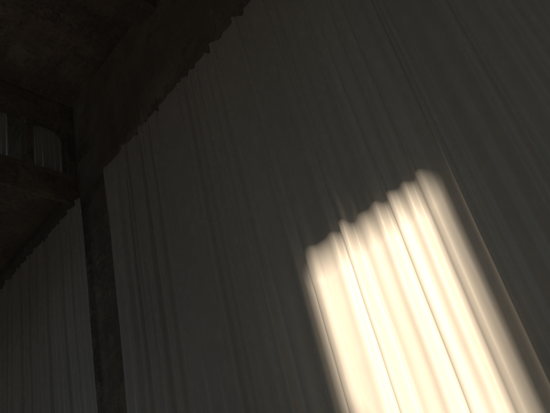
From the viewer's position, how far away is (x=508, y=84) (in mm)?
5250

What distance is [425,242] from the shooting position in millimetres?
5349

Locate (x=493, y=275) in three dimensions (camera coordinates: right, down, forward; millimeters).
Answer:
(1929, 606, 4798)

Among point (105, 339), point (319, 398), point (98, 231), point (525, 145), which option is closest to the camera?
point (525, 145)

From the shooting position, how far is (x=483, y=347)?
15.4 ft

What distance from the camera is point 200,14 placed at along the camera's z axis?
32.8 ft

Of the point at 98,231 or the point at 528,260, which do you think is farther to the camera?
the point at 98,231

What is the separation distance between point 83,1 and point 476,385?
10224mm

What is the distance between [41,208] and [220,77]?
6.10 m

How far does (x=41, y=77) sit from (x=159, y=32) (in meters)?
3.28

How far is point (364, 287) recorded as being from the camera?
5.66 metres

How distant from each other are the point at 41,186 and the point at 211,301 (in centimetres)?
568

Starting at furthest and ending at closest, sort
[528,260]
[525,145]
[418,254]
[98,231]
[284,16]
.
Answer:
[98,231]
[284,16]
[418,254]
[525,145]
[528,260]

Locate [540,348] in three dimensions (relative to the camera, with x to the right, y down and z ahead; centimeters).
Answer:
(213, 113, 426)

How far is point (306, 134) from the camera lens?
7.06 m

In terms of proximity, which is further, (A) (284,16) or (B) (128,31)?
(B) (128,31)

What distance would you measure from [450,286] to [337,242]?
151 cm

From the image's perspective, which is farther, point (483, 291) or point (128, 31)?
point (128, 31)

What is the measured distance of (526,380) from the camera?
4.34 meters

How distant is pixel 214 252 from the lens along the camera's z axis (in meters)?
7.71

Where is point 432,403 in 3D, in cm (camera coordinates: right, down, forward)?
(144, 179, 484)

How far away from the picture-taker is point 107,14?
11662 millimetres

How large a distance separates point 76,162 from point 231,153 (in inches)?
224
